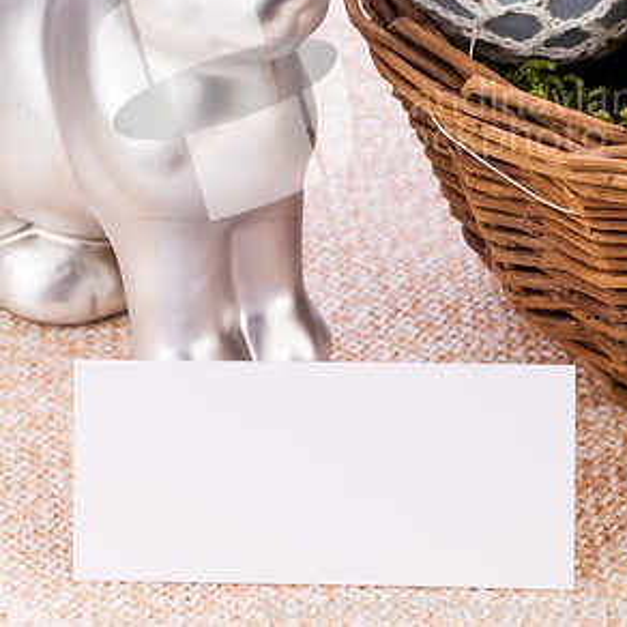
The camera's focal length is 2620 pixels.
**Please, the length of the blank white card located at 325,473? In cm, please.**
8.7 cm.

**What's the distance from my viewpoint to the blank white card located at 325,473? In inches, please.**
18.2 in.

